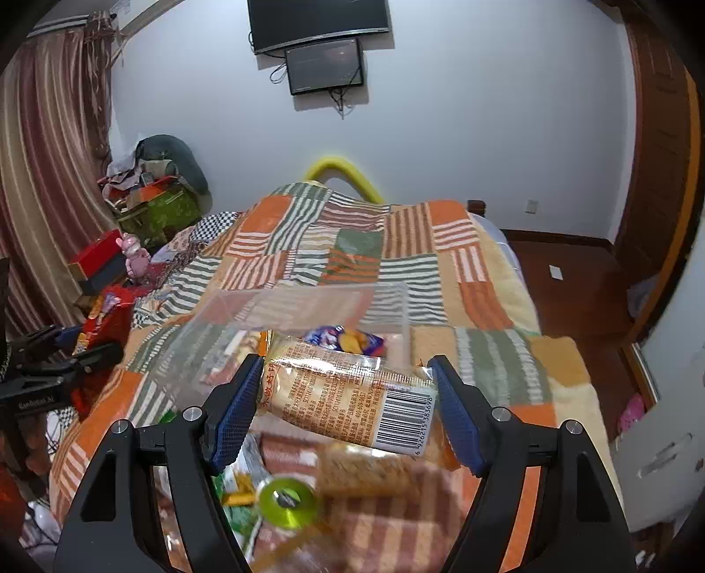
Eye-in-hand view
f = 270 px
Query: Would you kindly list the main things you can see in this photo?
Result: I can see a black gripper, several snack packets, a clear plastic bin, a round green object, a bed with a patchwork cover, striped curtains, a pink toy, a wall-mounted screen and a brown door.
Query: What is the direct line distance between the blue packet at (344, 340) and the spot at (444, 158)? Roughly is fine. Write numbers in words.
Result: one thousand four hundred forty-five millimetres
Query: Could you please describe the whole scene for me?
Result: This is a bedroom where a black gripper with blue pads holds a wrapped snack above a bed with a colourful patchwork cover. A clear plastic bin and several other packets lie on the bed, and part of another gripper shows at the left. Behind them are striped curtains, a pile of belongings, a pale wall with a dark screen and a brown door.
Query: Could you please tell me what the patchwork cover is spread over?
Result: A bed.
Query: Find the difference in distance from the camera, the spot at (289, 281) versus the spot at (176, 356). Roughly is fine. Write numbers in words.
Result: one hundred ninety-four millimetres
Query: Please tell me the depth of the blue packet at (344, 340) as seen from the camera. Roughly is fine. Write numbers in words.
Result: two hundred sixty-eight millimetres
